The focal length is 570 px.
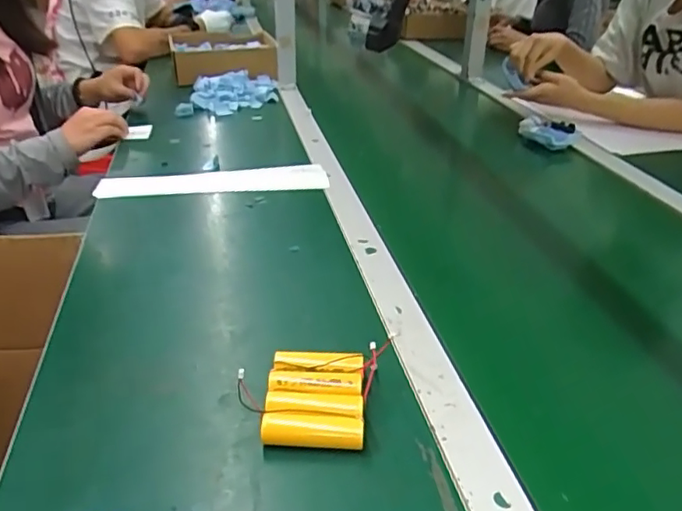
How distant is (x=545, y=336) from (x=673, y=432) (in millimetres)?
319

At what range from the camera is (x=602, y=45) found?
1224 millimetres

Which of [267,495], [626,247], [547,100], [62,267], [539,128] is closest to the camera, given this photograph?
[267,495]

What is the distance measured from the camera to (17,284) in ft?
2.970

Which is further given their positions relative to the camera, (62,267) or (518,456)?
(518,456)

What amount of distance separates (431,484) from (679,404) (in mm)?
1033

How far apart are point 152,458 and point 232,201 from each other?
0.417m

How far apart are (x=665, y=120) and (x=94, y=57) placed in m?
1.486

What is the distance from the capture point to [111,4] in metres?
1.467

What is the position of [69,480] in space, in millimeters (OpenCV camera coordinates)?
(-187, 155, 396)

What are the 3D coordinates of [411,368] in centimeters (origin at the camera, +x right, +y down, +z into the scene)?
(6.0, 9.5, 48.5)

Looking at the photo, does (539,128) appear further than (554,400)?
No

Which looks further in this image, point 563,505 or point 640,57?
point 563,505

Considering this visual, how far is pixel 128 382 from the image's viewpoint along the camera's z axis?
477 mm

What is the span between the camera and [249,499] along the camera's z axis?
0.378 meters

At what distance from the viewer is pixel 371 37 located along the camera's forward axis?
48.8 centimetres

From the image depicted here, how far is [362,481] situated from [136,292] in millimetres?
313

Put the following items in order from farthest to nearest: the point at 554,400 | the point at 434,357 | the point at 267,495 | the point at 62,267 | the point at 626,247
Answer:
1. the point at 554,400
2. the point at 626,247
3. the point at 62,267
4. the point at 434,357
5. the point at 267,495

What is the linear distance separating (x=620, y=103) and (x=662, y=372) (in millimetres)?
567

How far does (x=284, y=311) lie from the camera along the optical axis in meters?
0.544

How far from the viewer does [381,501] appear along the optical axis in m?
0.378

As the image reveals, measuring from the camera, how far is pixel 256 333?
51.7 centimetres

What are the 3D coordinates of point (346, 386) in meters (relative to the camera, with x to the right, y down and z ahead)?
(0.004, 0.100, 0.437)
